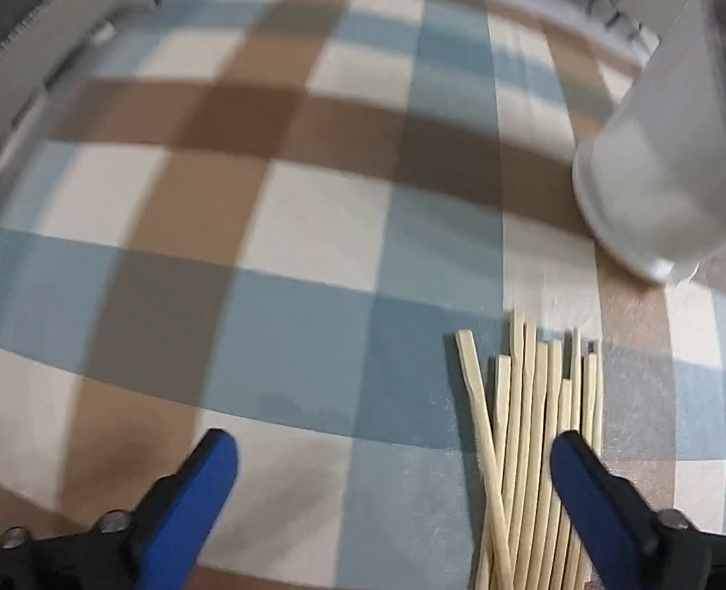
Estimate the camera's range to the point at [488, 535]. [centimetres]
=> approx. 10.7 cm
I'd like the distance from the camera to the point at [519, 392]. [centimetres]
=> approx. 12.8 cm
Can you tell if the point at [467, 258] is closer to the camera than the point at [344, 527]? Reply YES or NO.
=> NO
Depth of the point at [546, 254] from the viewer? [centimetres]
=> approx. 15.4 cm
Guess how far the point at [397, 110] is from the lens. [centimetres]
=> approx. 17.4 cm
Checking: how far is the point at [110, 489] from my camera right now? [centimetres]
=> approx. 9.7 cm
